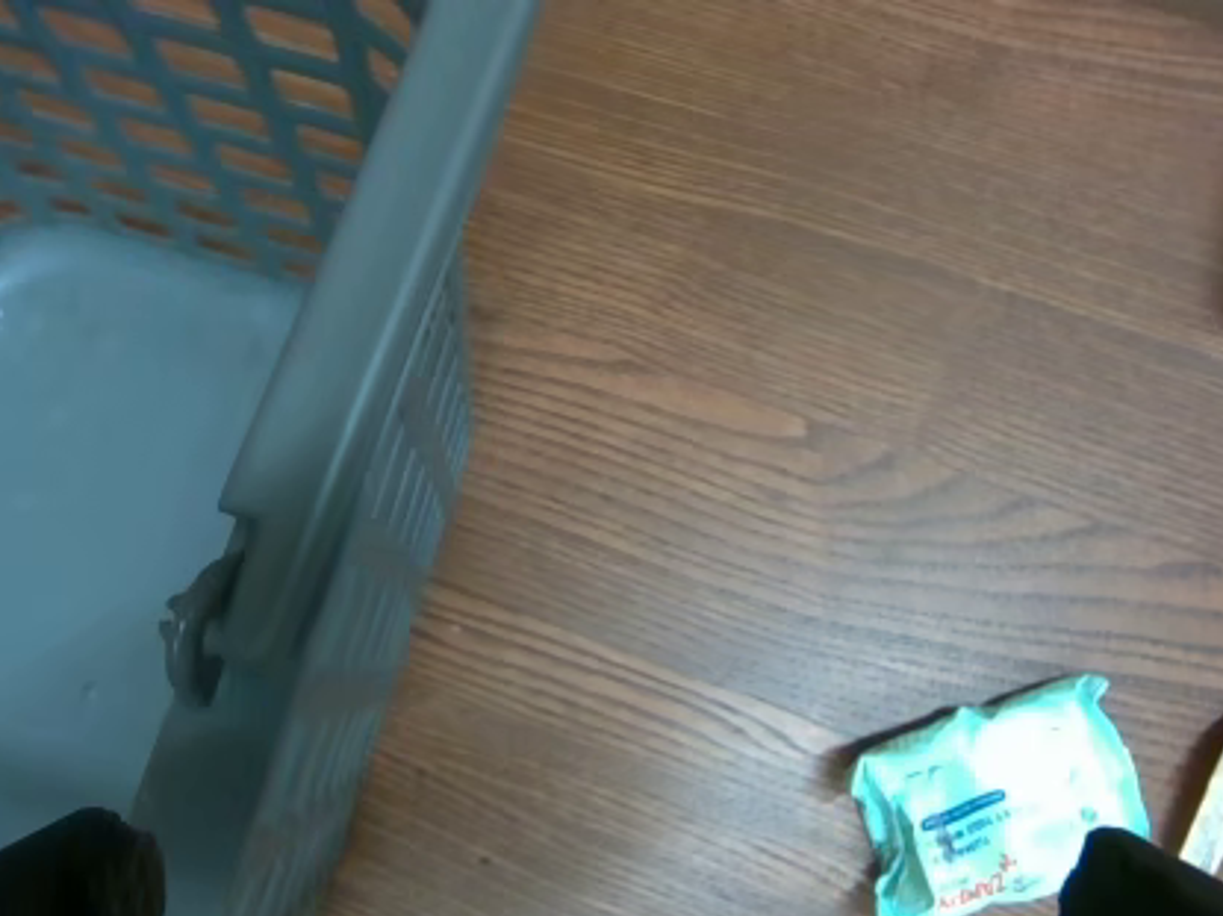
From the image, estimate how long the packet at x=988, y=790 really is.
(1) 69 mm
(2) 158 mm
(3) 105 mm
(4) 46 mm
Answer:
(3) 105 mm
